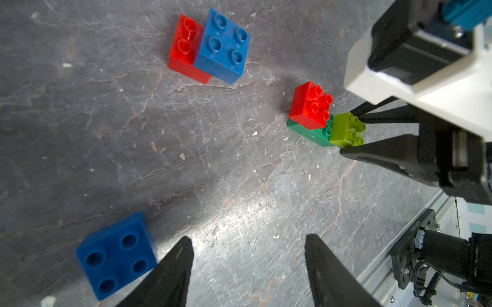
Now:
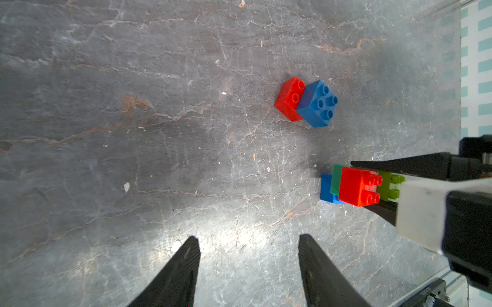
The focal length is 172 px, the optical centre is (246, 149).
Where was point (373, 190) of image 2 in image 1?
moved
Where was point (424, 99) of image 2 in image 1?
hidden
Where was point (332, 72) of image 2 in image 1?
[255, 4]
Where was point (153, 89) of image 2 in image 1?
out of view
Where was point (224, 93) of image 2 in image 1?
[66, 65]
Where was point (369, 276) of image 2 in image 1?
[351, 235]
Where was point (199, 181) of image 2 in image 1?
[61, 204]
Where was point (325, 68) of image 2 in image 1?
out of view
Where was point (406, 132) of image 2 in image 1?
hidden
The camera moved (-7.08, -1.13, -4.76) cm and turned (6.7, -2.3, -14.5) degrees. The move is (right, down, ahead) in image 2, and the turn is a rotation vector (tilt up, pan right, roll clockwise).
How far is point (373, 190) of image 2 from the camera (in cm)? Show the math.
Same point in image 1: it moved, so can't triangulate
Depth ≈ 16.7 cm
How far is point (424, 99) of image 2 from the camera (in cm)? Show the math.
Same point in image 1: hidden, so can't triangulate
Depth ≈ 38.2 cm
